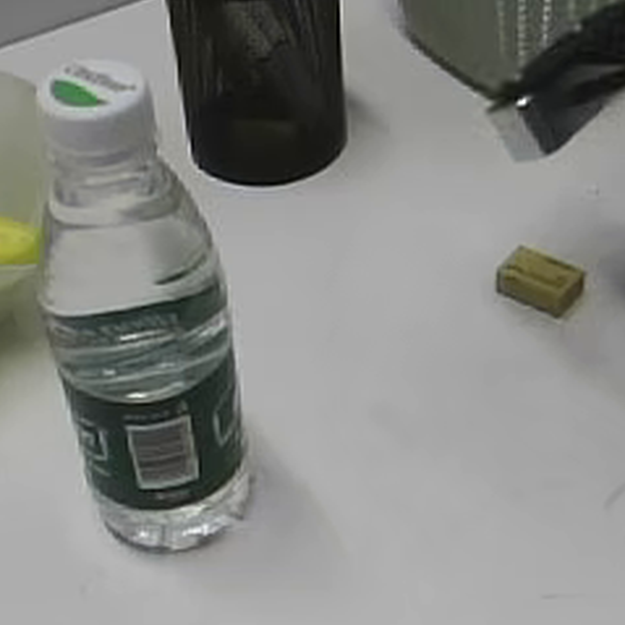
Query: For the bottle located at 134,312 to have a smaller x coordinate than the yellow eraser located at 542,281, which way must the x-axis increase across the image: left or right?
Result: Right.
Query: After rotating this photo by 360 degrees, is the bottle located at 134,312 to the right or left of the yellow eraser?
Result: Left.
